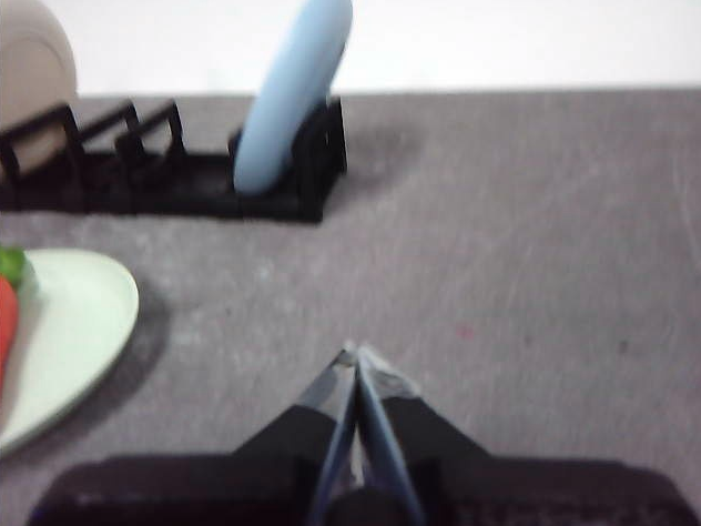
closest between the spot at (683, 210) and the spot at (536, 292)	The spot at (536, 292).
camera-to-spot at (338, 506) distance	0.090 m.
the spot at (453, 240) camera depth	0.397 m.
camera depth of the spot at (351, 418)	0.113 m.
